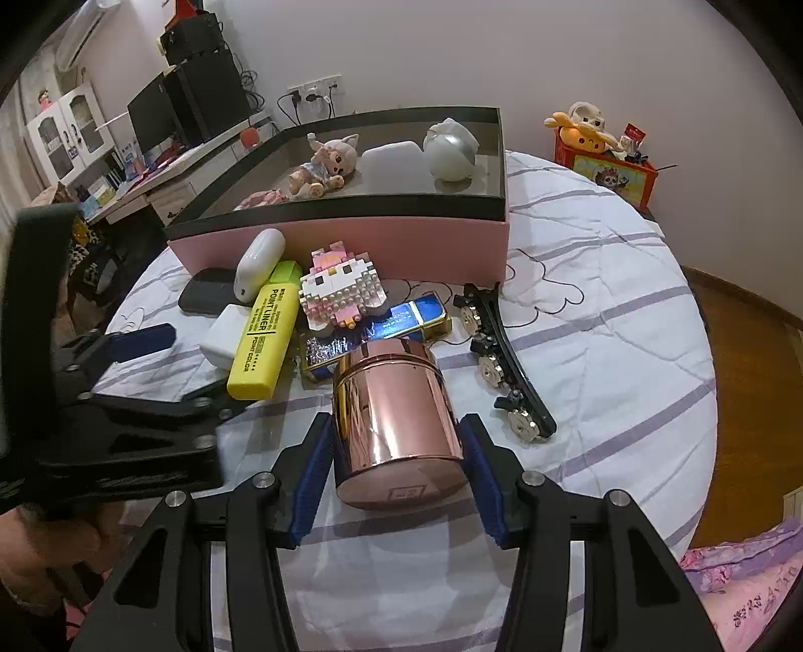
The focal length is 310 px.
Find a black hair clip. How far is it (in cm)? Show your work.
Pixel: (497, 351)
Opposite edges: (480, 373), (517, 357)
Apparent size = √((517 − 480)² + (373 − 357)²) = 40 px
True size ≈ 1.9 cm
Depth = focal length × true size ÷ apparent size = 310 × 1.9 ÷ 40 = 14.7 cm
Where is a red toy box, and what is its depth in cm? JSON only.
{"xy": [603, 171], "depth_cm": 65.9}
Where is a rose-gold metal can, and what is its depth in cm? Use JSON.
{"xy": [397, 417], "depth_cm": 9.6}
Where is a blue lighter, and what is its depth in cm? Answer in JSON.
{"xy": [412, 316], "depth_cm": 15.7}
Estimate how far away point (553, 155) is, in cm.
87.4
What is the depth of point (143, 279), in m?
0.276
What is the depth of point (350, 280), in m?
0.152
